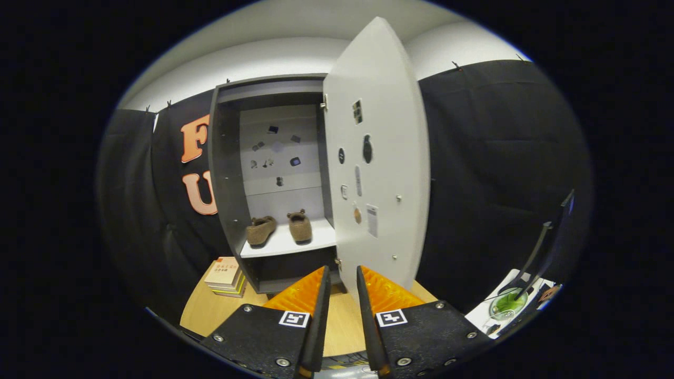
[INFO] the spot at pixel x=447, y=235 range from camera (cm): 96
[INFO] lens-to-spot at pixel x=427, y=306 distance (cm): 7
[INFO] excess range of the spot at pixel x=462, y=125 relative to the spot at pixel x=253, y=79 (cm): 38
[INFO] the spot at pixel x=239, y=117 camera depth (cm): 59
[INFO] range to the spot at pixel x=286, y=183 (cm): 73
